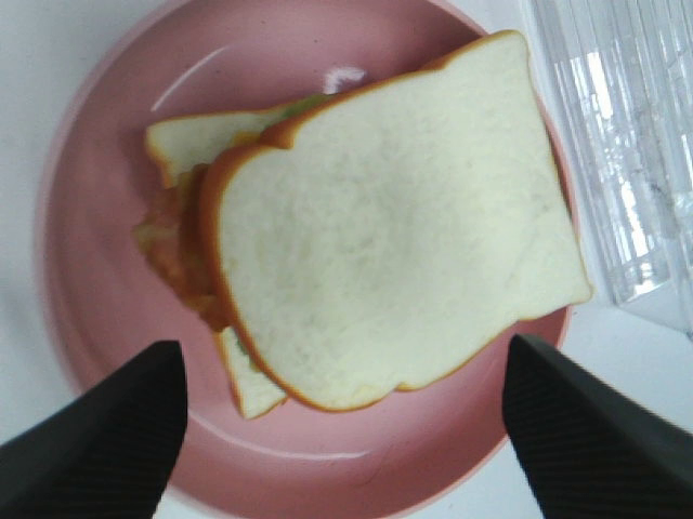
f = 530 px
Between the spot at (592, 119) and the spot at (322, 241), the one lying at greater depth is the spot at (592, 119).
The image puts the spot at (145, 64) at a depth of 0.176 metres.
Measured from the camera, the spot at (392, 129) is 0.170 metres away.
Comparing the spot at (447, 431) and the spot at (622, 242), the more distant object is the spot at (622, 242).
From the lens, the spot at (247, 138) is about 0.182 metres away.
